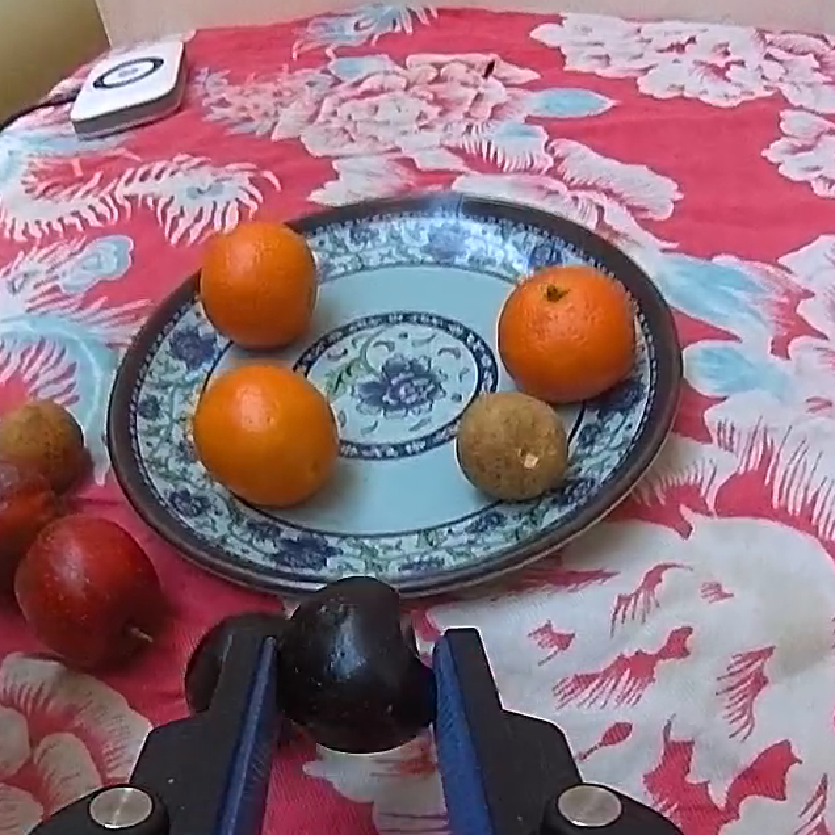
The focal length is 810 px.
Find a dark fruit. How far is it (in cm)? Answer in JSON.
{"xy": [355, 687], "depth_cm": 11.5}
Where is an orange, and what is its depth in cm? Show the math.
Position in the image: (260, 426)
Endpoints: (207, 388), (325, 478)
Size in the image = sqrt((325 - 207)**2 + (478 - 388)**2) = 148 px
Actual size ~ 3.5 cm
Depth = focal length * actual size / size in the image = 810 * 3.5 / 148 = 19.2 cm
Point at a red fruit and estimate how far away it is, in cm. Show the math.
Position in the image: (84, 580)
Endpoints: (44, 529), (132, 652)
Size in the image = sqrt((132 - 44)**2 + (652 - 529)**2) = 151 px
Actual size ~ 3.2 cm
Depth = focal length * actual size / size in the image = 810 * 3.2 / 151 = 17.2 cm
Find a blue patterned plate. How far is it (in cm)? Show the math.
Position in the image: (398, 349)
Endpoints: (109, 447), (677, 352)
Size in the image = sqrt((677 - 109)**2 + (447 - 352)**2) = 576 px
Actual size ~ 14.5 cm
Depth = focal length * actual size / size in the image = 810 * 14.5 / 576 = 20.4 cm
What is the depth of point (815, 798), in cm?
12.4
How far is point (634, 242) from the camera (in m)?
0.249
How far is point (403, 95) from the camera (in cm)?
35.6
